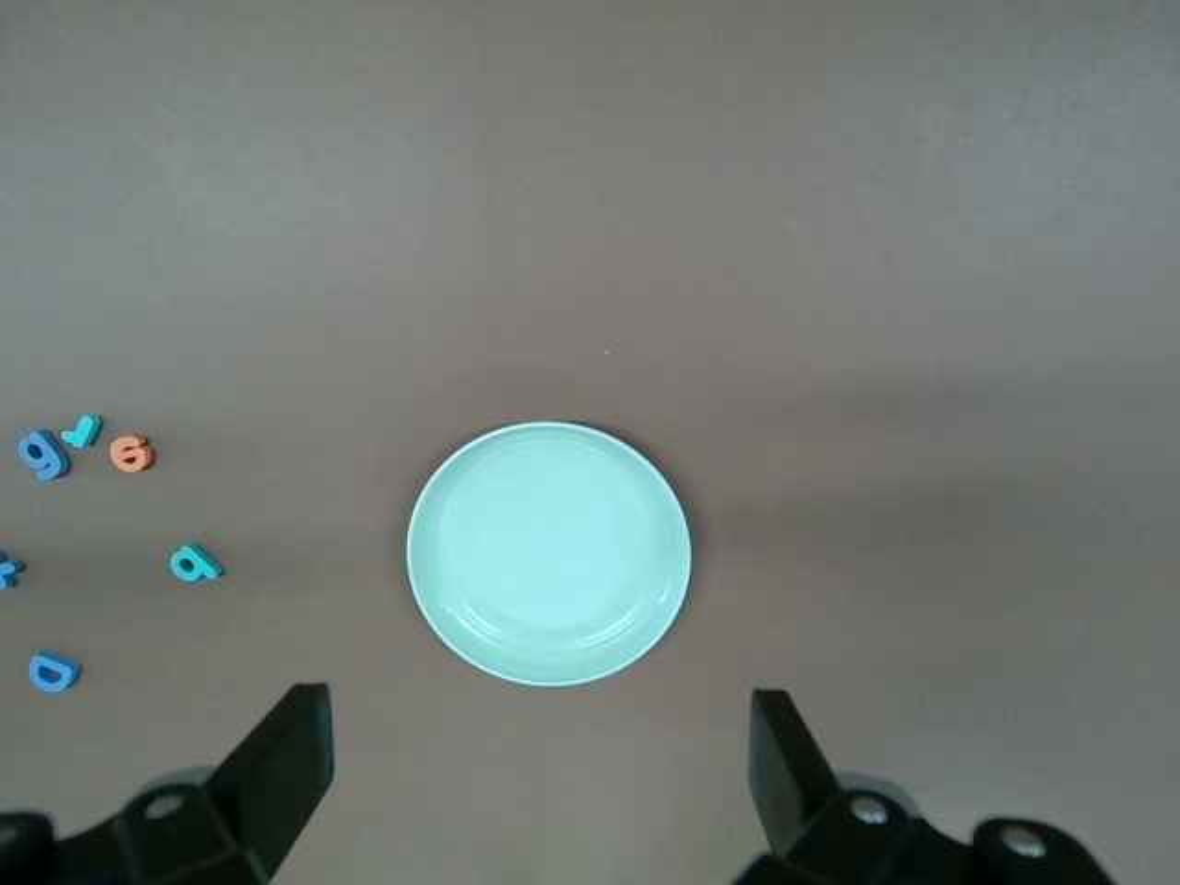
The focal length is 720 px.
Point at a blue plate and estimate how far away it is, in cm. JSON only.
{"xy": [550, 552], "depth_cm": 51.9}
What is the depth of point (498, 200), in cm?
46.4
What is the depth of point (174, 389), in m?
0.500
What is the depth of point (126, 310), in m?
0.487
